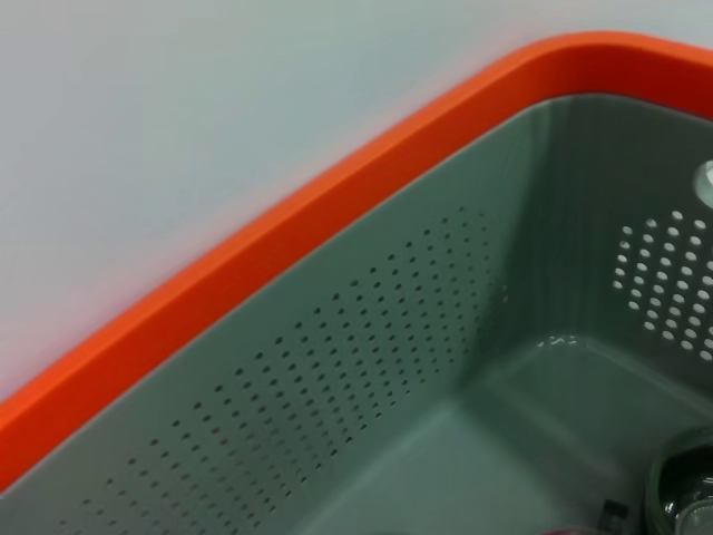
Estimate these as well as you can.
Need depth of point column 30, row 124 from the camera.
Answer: 185 millimeters.
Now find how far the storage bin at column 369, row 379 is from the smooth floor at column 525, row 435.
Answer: 99 millimeters.
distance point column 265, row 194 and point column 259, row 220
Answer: 10 millimeters.
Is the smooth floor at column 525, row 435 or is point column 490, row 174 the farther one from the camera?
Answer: The smooth floor at column 525, row 435.
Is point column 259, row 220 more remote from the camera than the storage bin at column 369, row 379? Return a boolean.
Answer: False
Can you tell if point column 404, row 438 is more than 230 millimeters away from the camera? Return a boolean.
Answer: True
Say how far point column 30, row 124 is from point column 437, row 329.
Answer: 213 millimeters.
